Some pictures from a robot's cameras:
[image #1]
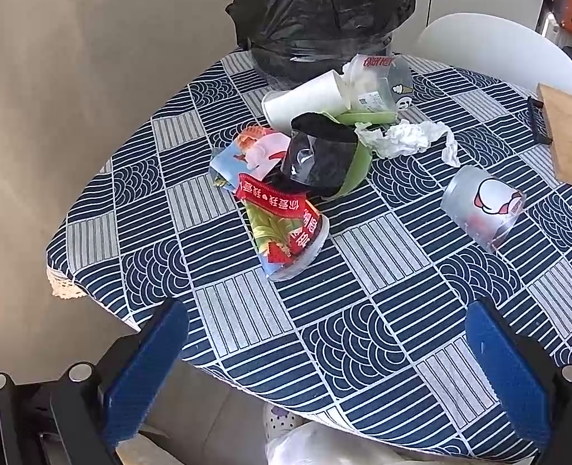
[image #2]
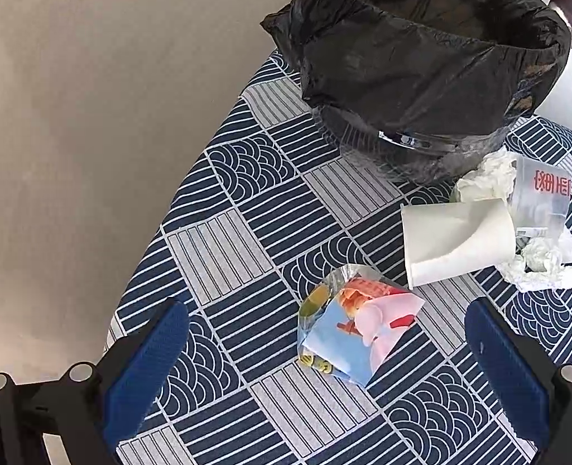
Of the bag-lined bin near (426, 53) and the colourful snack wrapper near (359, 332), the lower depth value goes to the bag-lined bin.
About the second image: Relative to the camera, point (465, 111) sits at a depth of 0.206 m.
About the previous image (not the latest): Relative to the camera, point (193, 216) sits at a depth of 0.380 m.
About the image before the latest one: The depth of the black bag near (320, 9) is 0.345 m.
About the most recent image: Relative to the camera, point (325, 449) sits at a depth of 0.227 m.
